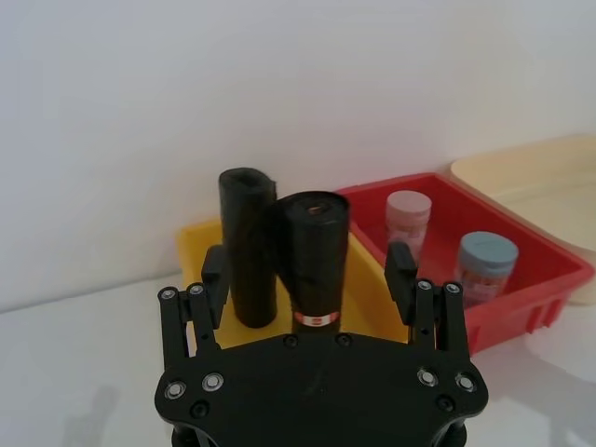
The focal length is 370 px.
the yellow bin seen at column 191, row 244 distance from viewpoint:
41.5 cm
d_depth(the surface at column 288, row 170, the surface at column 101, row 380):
13.0 cm
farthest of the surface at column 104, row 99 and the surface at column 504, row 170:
the surface at column 504, row 170
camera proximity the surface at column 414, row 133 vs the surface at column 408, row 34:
the surface at column 408, row 34
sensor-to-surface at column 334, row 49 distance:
40.6 cm
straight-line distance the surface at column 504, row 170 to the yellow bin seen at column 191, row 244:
50.7 cm
